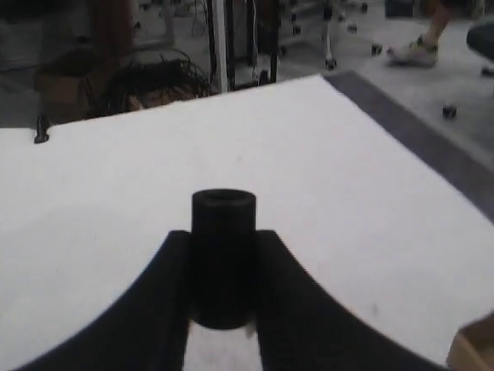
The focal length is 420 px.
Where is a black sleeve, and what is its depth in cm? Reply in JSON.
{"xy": [223, 244], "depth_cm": 10.6}
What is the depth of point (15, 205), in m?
0.558
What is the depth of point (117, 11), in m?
0.082
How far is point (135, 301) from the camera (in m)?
0.081
